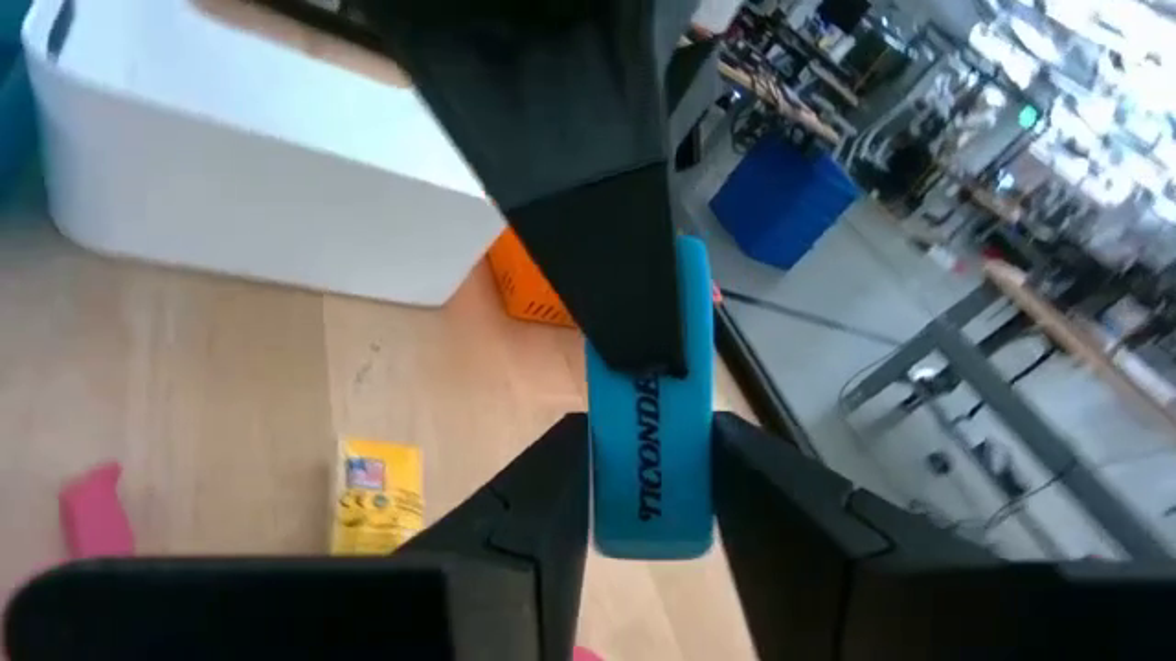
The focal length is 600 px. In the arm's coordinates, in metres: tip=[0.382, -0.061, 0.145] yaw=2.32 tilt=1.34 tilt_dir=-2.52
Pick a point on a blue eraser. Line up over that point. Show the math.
Blue eraser: at (651, 412)
Going straight down, the gripper lands at: (649, 432)
Offset right in the picture ≈ -0.007 m
Offset up in the picture ≈ -0.008 m (measured parallel to the ground, though from here the point appears above the landing spot)
Picture right, in the arm's axes = (cos(yaw), sin(yaw)) = (cos(2.32), sin(2.32)) = (-0.681, 0.732)
Picture up, in the arm's axes = (-sin(yaw), cos(yaw)) = (-0.732, -0.681)
Move = offset right · picture right + offset up · picture up = -0.007 · (-0.681, 0.732) + (-0.008) · (-0.732, -0.681) = (0.011, 0.000) m
Target = tip + move = (0.382, -0.061) + (0.011, 0.000) = (0.393, -0.061) m
Distance to move = √(0.011² + 0.000²) = 0.011 m
Lined up before the move (within 0.02 m)? 0.011 < 0.02, so yes
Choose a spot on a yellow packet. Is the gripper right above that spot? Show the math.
Yellow packet: at (381, 474)
Going straight down, the gripper lands at: (649, 432)
Offset right in the picture ≈ -0.032 m
Offset up in the picture ≈ 0.072 m (measured parallel to the ground, though from here the point appears below the landing spot)
Picture right, in the arm's axes = (cos(yaw), sin(yaw)) = (cos(2.32), sin(2.32)) = (-0.681, 0.732)
Picture up, in the arm's axes = (-sin(yaw), cos(yaw)) = (-0.732, -0.681)
Move = offset right · picture right + offset up · picture up = -0.032 · (-0.681, 0.732) + 0.072 · (-0.732, -0.681) = (-0.031, -0.072) m
Target = tip + move = (0.382, -0.061) + (-0.031, -0.072) = (0.351, -0.133) m
Distance to move = √((-0.031)² + (-0.072)²) = 0.078 m
Lined up (within 0.02 m)? 0.078 ≥ 0.02, so no
